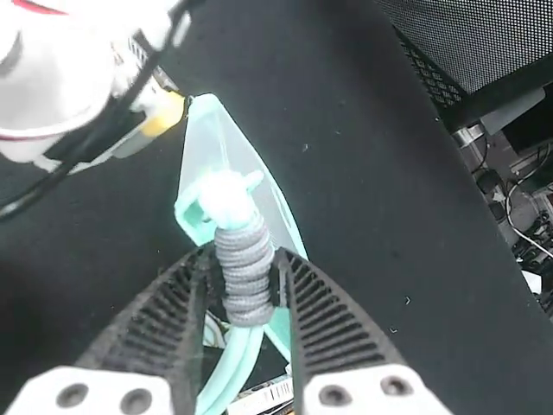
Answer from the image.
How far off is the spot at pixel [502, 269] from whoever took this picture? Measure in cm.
I'd say 45 cm.

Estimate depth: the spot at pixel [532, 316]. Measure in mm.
It's about 446 mm away.

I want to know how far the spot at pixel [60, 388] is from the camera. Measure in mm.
74 mm from the camera.

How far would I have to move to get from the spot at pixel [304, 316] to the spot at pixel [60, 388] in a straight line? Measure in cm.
6 cm

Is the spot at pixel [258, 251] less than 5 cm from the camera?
No.

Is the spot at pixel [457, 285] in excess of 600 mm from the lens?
No.

